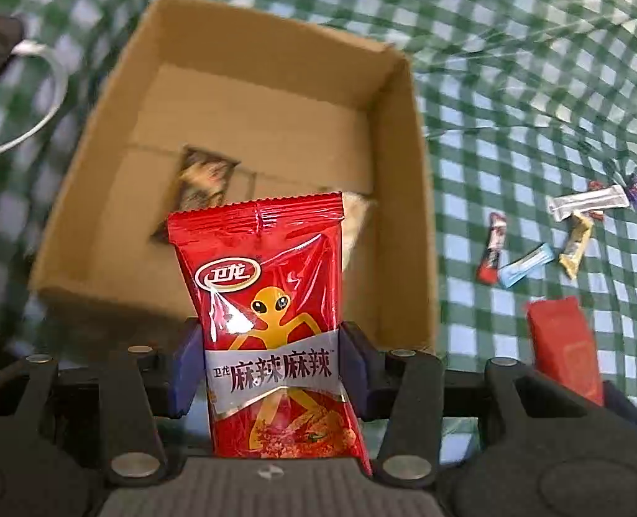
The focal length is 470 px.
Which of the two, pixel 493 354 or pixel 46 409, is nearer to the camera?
pixel 46 409

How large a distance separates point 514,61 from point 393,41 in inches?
8.82

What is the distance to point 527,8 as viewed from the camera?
0.611 m

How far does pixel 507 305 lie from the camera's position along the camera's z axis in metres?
0.505

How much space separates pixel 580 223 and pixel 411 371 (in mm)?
609

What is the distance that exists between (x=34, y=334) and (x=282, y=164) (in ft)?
0.977

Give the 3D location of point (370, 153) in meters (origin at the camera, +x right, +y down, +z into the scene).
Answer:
(0.060, -0.118, 0.514)

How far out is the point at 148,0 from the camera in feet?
1.695

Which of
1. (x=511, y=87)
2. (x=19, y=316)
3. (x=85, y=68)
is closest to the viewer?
(x=19, y=316)

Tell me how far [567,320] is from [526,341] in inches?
12.28

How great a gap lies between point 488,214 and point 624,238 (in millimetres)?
283

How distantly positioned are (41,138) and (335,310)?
33.7 centimetres

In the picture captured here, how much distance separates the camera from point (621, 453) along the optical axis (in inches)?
2.31

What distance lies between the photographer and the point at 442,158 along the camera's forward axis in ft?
1.912

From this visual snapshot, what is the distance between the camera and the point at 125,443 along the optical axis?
6.5 centimetres

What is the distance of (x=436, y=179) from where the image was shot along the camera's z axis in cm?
56.4

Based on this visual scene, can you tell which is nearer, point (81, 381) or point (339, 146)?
point (81, 381)

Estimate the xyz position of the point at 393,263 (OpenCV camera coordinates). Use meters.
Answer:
(0.066, 0.005, 0.408)

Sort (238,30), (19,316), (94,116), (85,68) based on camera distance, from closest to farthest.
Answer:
(94,116)
(19,316)
(85,68)
(238,30)

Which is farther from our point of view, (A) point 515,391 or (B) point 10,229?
(B) point 10,229

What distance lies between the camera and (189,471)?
0.197 feet

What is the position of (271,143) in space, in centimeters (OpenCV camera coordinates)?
(-4.9, -12.3, 48.3)

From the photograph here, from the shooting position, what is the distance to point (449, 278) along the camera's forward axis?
0.501m
